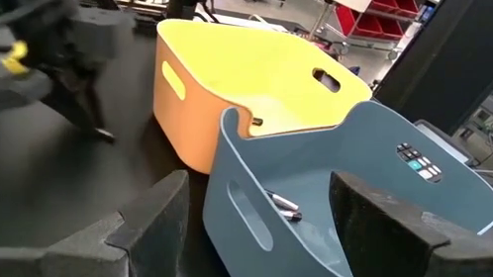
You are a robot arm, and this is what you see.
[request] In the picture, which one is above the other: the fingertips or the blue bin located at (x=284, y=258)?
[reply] the fingertips
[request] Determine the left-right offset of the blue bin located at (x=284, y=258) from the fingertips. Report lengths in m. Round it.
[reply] 0.03 right
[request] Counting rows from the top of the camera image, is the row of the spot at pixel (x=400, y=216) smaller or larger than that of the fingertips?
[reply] larger
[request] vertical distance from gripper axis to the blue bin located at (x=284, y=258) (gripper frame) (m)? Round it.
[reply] 0.10 down
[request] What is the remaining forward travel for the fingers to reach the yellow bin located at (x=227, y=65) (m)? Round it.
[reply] 0.43
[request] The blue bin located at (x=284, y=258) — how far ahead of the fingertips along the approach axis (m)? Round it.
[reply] 0.07
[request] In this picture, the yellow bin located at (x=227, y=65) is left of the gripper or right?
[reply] left
